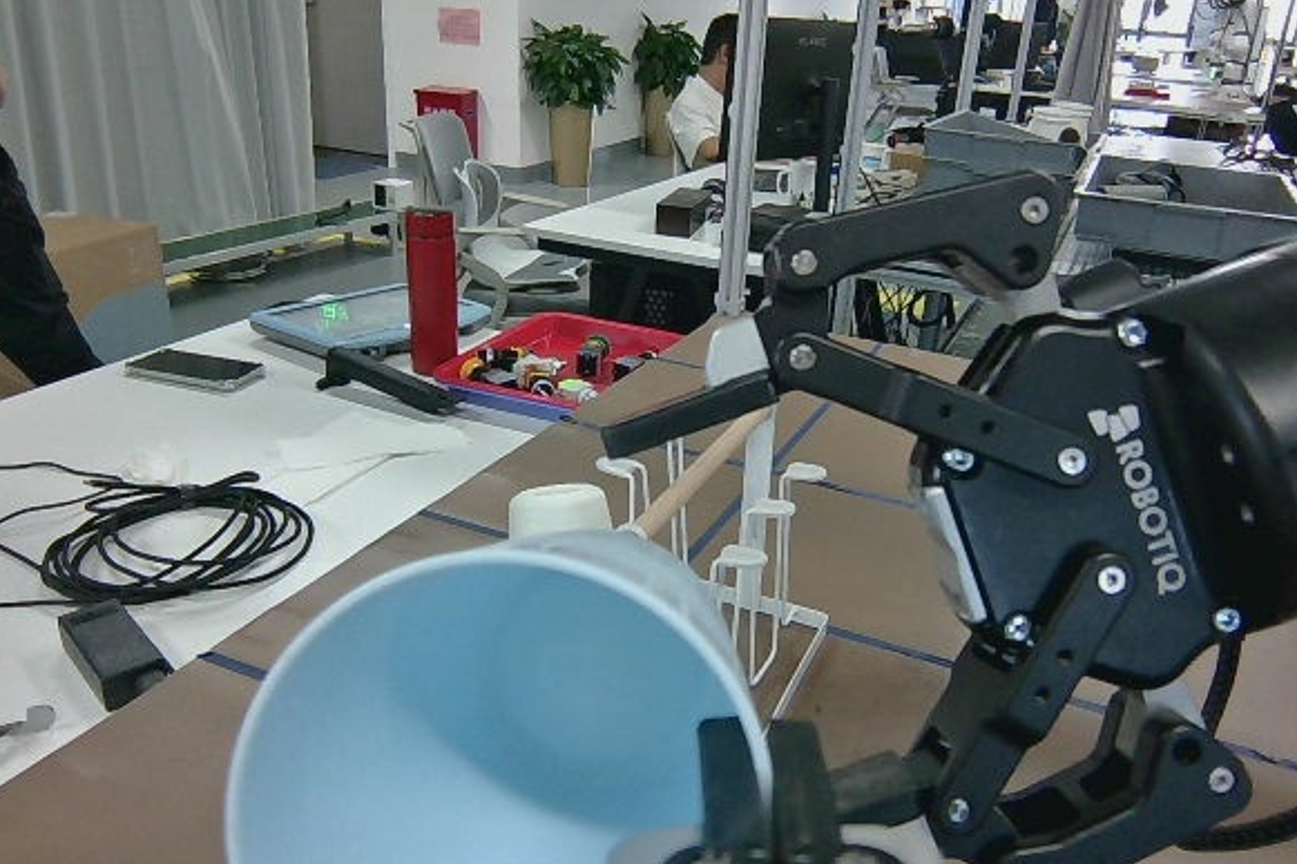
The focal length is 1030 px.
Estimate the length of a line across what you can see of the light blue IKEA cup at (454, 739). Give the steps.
True span ~ 7.4 cm
Endpoints: (229, 781), (745, 687)
Span in pixels = sqrt((745 - 229)**2 + (781 - 687)**2) = 524 px
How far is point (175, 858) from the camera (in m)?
0.544
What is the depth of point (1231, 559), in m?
0.209
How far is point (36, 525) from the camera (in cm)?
98.6
